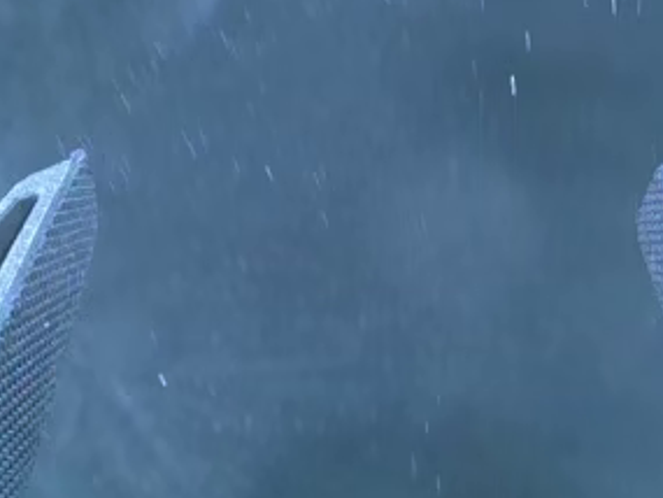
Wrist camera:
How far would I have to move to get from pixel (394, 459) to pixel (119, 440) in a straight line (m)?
The distance is about 0.109 metres.

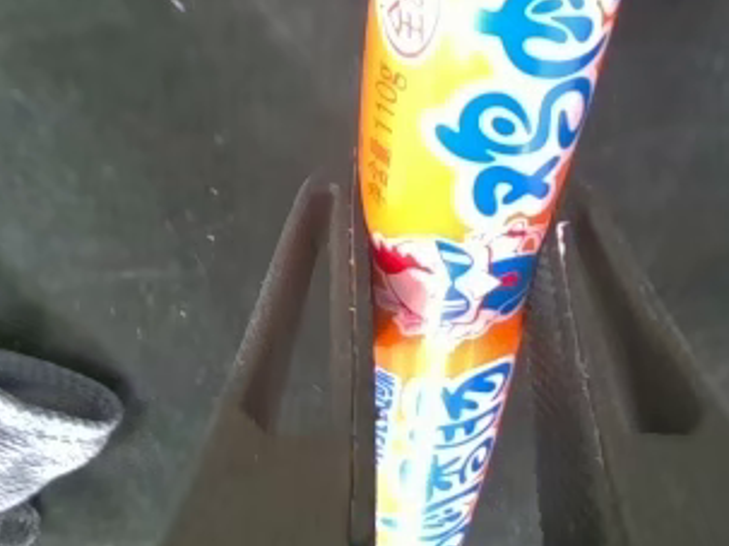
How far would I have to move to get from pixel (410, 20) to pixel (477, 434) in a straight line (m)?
The distance is about 0.068 metres.

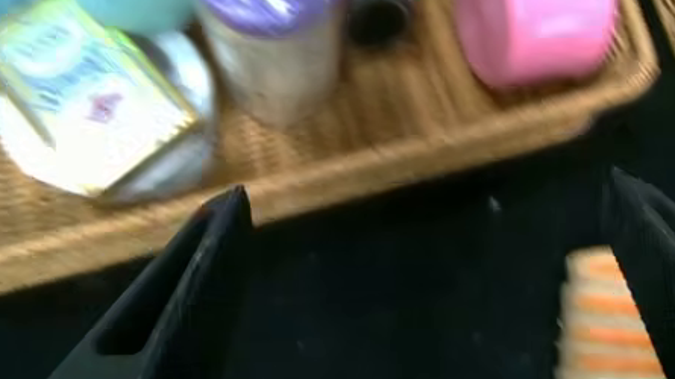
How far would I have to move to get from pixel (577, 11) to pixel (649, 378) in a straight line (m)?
The distance is about 0.195 metres.

